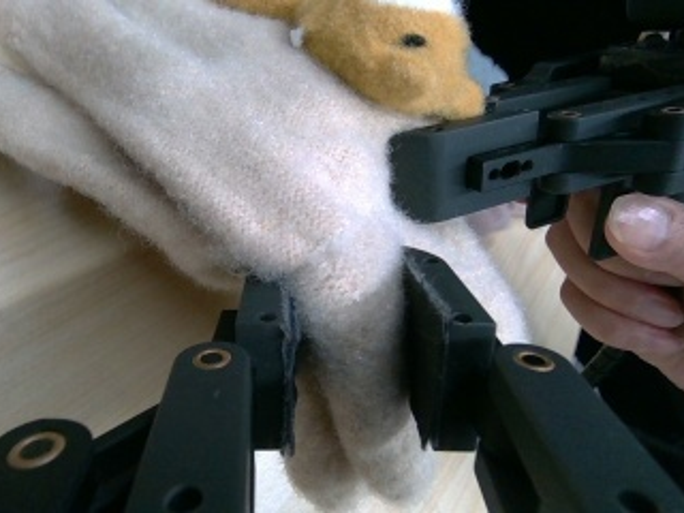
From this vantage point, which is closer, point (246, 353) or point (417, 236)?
point (246, 353)

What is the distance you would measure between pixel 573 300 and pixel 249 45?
17.1 cm

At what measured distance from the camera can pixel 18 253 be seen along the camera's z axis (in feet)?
0.375

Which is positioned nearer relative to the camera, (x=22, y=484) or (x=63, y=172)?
(x=22, y=484)

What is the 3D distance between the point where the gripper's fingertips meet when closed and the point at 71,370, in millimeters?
74

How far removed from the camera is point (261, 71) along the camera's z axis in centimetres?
9.9

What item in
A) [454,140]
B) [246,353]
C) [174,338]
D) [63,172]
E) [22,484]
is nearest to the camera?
[22,484]

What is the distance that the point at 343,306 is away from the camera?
0.284 ft

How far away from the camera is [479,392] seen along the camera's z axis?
3.00 inches

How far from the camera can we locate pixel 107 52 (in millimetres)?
91

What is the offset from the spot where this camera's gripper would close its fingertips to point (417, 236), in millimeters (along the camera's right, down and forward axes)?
(19, -12, 10)

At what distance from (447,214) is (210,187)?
2.28 inches

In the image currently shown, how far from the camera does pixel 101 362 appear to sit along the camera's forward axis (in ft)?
0.391

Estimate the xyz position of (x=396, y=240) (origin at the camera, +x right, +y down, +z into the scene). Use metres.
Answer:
(0.011, -0.003, 0.101)

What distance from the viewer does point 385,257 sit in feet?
0.302

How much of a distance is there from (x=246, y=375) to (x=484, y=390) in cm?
3.8

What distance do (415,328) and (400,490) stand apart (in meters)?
0.036

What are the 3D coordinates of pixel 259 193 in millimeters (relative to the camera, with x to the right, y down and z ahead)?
(-16, -12, 86)

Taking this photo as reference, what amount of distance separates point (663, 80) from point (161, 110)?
14.3 centimetres

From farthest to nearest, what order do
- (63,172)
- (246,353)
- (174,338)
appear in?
(174,338), (63,172), (246,353)

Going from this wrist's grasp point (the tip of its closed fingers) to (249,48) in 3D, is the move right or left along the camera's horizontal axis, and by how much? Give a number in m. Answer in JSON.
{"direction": "left", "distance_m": 0.022}

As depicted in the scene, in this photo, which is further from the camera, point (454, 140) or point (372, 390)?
point (454, 140)

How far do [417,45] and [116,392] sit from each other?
121 millimetres

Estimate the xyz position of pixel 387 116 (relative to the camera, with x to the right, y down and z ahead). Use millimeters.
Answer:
(10, -32, 106)

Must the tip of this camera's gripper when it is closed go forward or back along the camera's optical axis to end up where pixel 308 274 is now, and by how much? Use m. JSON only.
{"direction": "back", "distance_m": 0.026}

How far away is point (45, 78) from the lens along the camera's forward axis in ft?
0.312

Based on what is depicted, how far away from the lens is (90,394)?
11.5cm
